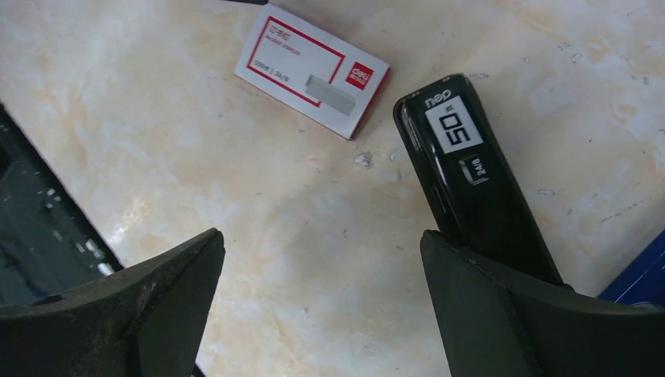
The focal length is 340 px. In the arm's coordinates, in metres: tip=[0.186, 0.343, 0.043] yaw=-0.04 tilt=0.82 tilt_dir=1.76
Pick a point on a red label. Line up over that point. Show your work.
Red label: pixel (358, 78)
Going straight down, the gripper lands at: (338, 225)
Error right in the picture ≈ 0.012 m
Error up in the picture ≈ 0.072 m
Picture right, in the arm's axes = (cos(yaw), sin(yaw)) = (cos(-0.04), sin(-0.04)) = (0.999, -0.040)
Picture up, in the arm's axes = (-sin(yaw), cos(yaw)) = (0.040, 0.999)
Move = error right * picture right + error up * picture up = 0.012 * (0.999, -0.040) + 0.072 * (0.040, 0.999) = (0.015, 0.071) m
Goal = tip + move = (0.186, 0.343) + (0.015, 0.071) = (0.201, 0.414) m
Distance to move = sqrt(0.015^2 + 0.071^2) = 0.073 m
Lined up before the move (within 0.02 m)? 0.073 >= 0.02, so no
